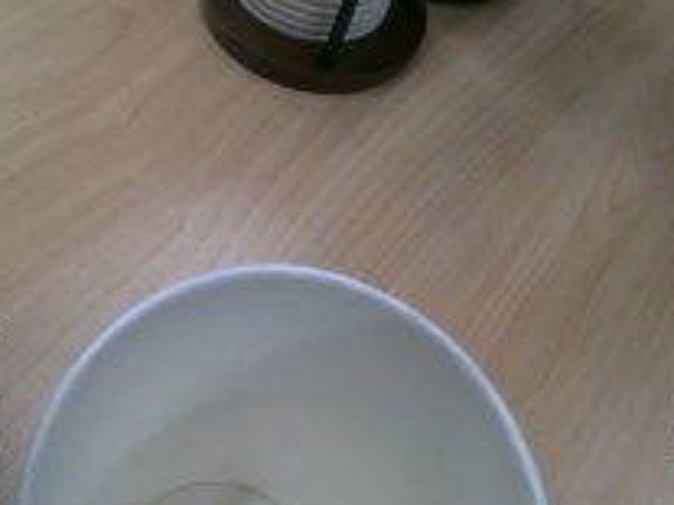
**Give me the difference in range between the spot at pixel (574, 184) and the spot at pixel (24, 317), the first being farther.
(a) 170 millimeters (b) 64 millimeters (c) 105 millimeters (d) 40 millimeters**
c

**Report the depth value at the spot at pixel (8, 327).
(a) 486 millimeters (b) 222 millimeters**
b

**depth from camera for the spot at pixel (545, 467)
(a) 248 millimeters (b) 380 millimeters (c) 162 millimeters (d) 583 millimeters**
a

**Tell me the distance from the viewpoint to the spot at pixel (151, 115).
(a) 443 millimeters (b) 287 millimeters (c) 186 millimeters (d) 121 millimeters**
b

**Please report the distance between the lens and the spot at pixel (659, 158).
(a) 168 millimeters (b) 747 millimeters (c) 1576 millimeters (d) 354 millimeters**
d

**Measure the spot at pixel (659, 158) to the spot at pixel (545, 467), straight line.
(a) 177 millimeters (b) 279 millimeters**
a

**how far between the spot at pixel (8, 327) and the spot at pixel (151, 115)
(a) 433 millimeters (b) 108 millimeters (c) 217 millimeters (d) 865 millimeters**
b

